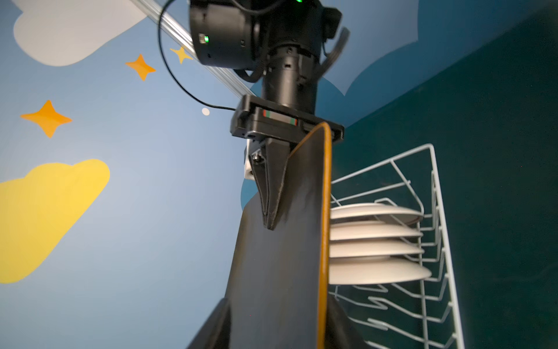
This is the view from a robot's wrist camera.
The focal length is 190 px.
Input: In which lateral direction, left or right, does the dish rack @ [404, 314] sit relative to the gripper?
Output: right
Input: Quick check: fingertips to the dish rack, along the approach axis, how far, in cm?
Output: 12.7
Input: wrist cam: the dish rack above or below the jaws' center line, how far
I need it in cm.
Output: down by 20.2
